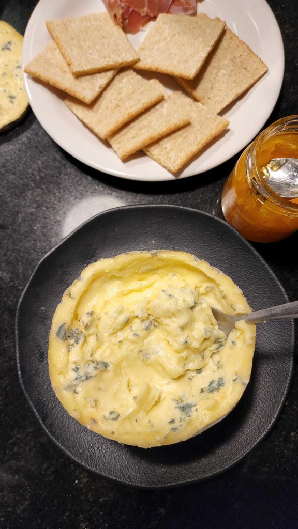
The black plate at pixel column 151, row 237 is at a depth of forty-seven centimetres.
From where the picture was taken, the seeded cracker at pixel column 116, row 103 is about forty-eight centimetres away.
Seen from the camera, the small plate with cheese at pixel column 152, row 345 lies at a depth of forty-one centimetres.
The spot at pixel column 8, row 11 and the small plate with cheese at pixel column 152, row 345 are thirty-one centimetres apart.
